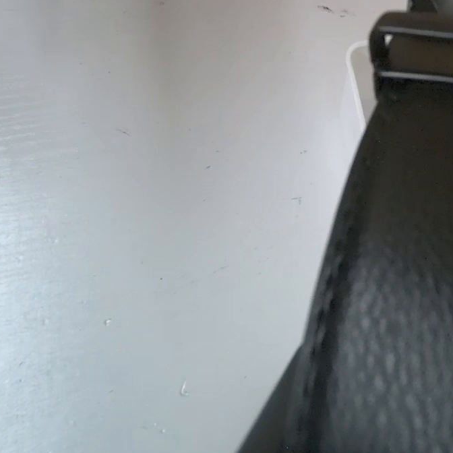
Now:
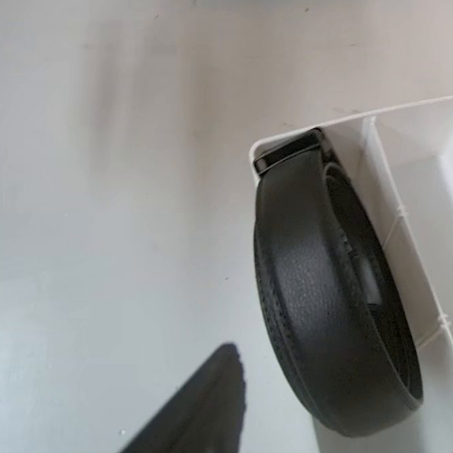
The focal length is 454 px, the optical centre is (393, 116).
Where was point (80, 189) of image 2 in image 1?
[27, 70]
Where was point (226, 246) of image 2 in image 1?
[205, 136]
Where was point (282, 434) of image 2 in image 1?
[277, 328]
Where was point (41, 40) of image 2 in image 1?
out of view
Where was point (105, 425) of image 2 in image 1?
[87, 322]
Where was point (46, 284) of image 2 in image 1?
[1, 177]
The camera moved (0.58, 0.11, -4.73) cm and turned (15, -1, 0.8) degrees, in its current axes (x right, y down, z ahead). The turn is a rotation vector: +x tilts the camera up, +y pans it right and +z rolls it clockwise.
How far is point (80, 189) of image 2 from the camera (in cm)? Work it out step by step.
In image 1: (27, 70)
Lens distortion: small
Without the rotation = (27, 70) rotated by (-15, 1, -0.8) degrees = (37, 195)
Parallax in x = 37 - 80 = -43 px
Pixels from centre = 37 - 393 = -356 px
Depth = (focal length * move right - pixels from centre * move ahead) / parallax = (454 * 0.58 - (-356) * (-4.73)) / (-43) = (263.32 - 1683.88) / (-43) = -1420.56 / (-43) = 33.0 cm
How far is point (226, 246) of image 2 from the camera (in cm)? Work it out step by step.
In image 1: (205, 136)
Lens distortion: small, but non-square pixels can throw off triangulation
Estimated depth ~ 32.0 cm
